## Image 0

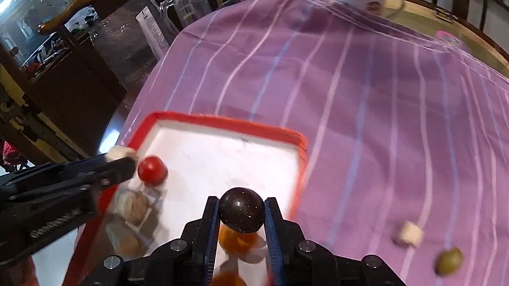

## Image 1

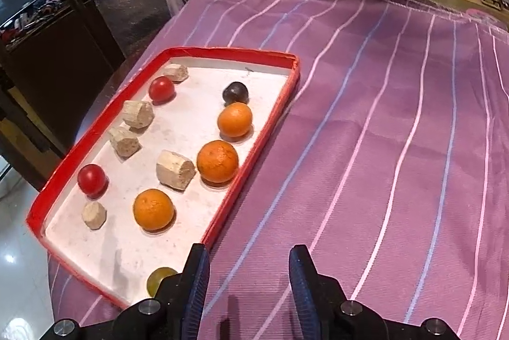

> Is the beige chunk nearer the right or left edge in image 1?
left
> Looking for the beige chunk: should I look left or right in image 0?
right
